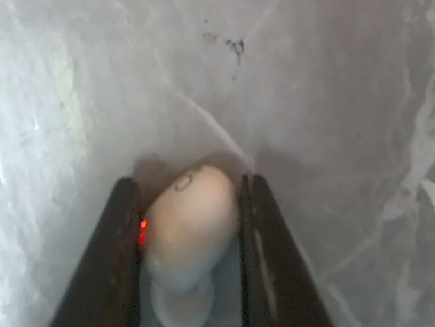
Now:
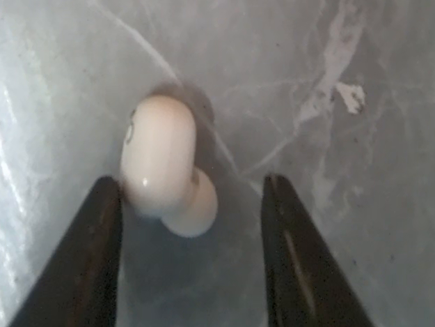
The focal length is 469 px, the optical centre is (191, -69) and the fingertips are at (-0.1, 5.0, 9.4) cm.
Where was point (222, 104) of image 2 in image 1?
[299, 198]
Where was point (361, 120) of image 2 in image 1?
out of view
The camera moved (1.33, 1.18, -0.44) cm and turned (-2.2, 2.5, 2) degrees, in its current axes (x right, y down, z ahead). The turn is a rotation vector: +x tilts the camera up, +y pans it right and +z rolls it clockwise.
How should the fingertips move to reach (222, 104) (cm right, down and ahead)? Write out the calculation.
Match in image 1: (299, 198)
Lens distortion: small
Without the rotation = (299, 198) rotated by (2.2, -2.5, -2) degrees = (284, 169)
Disparity in y = 169 - 104 = 65 px
Pixels from centre = 169 - (-69) = 238 px
Depth = (focal length * move down - pixels from centre * move ahead) / disparity = (469 * 1.18 - 238 * (-0.44)) / 65 = (553.42 - (-104.72)) / 65 = 658.14 / 65 = 10.1 cm
Right of the camera ≈ 0.7 cm
Down from the camera ≈ 3.5 cm
From the fingertips = (right, down, depth) - fingertips = (0.7, 3.5, 10.1) - (-0.1, 5.0, 9.4) = (0.8, -1.5, 0.7) cm
Between the fingers? maybe
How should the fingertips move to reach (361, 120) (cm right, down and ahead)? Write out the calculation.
Match in image 1: out of view, so can't triangulate
Depth by eye ≈ 11.1 cm
Right of the camera ≈ 4.0 cm
Down from the camera ≈ 4.2 cm
From the fingertips = (right, down, depth) - fingertips = (4.0, 4.2, 11.1) - (-0.1, 5.0, 9.4) = (4.1, -0.8, 1.7) cm
Between the fingers? no
